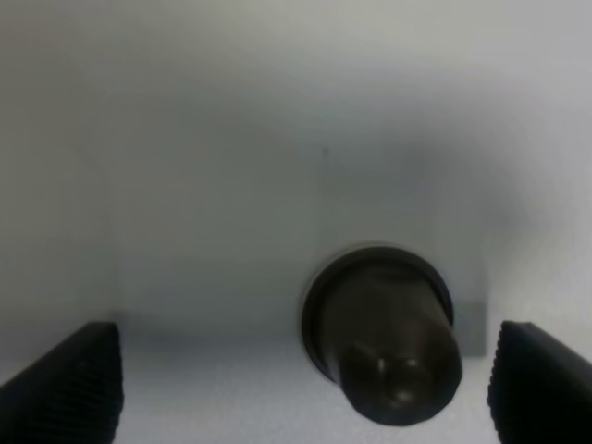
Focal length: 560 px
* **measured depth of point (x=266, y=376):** 13 centimeters
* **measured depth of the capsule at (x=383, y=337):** 10 centimeters
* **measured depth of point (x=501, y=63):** 12 centimeters
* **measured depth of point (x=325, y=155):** 13 centimeters
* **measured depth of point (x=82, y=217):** 13 centimeters
